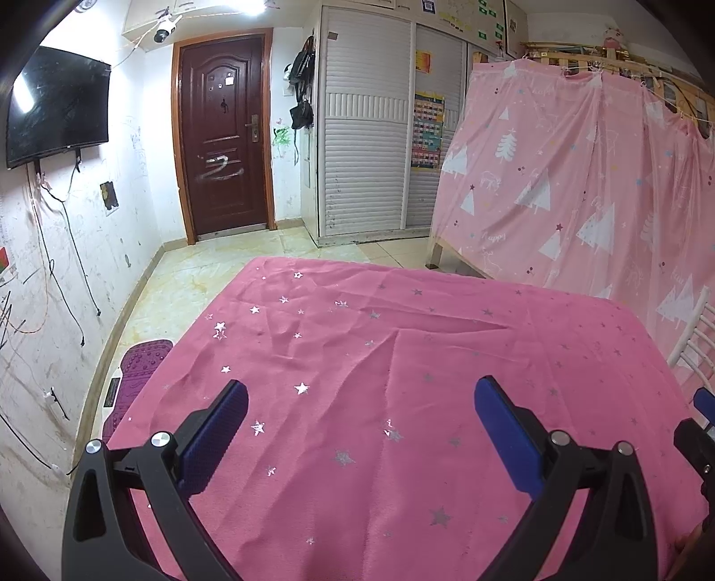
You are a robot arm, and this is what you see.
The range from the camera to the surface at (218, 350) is 21 cm.
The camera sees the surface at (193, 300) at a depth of 154 cm.
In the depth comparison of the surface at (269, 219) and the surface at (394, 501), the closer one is the surface at (394, 501).
